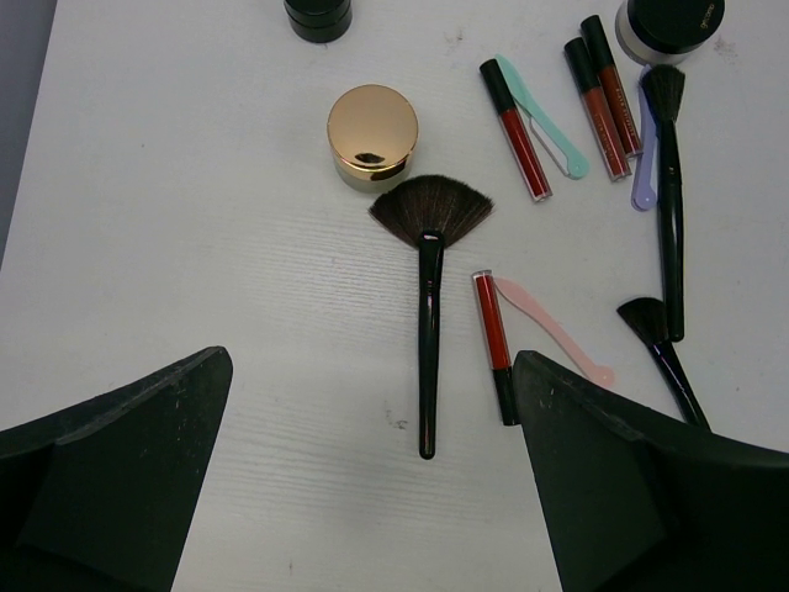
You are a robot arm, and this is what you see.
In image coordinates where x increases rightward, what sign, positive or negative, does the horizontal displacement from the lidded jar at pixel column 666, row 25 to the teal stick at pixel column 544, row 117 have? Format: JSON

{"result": "negative"}

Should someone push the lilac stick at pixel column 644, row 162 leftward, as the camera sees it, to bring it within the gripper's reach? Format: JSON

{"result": "yes"}

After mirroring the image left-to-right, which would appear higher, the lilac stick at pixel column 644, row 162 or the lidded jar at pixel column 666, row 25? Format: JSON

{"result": "the lidded jar"}

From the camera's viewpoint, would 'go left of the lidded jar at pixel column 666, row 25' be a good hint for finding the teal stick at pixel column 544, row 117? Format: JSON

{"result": "yes"}

